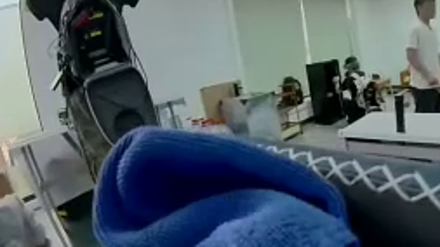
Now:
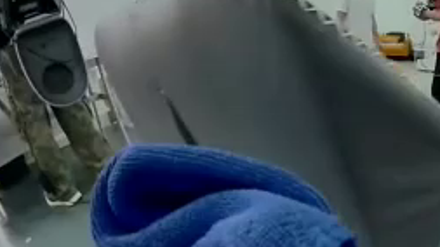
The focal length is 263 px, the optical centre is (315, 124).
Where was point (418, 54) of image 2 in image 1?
out of view
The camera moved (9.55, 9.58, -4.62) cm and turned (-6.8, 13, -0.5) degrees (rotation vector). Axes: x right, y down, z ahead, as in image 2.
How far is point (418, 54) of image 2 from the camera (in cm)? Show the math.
In image 1: out of view, so can't triangulate
Estimated depth ≈ 532.1 cm
